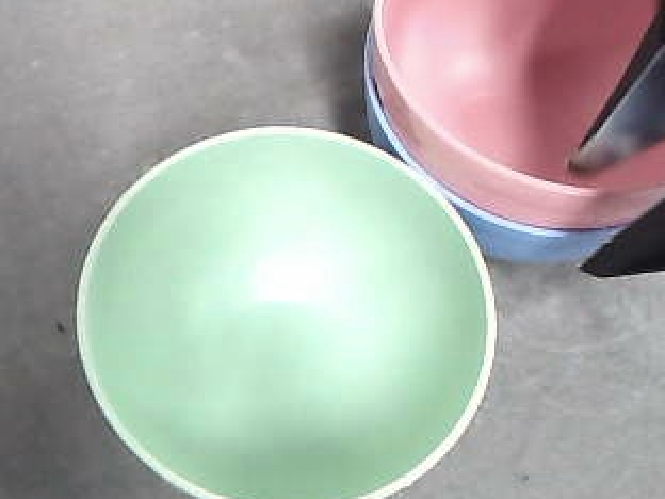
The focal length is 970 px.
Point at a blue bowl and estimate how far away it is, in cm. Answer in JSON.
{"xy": [508, 239], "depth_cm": 37.8}
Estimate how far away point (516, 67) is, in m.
0.455
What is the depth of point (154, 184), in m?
0.363
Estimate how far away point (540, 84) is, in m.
0.453
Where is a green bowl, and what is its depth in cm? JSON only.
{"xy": [288, 310], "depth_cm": 42.0}
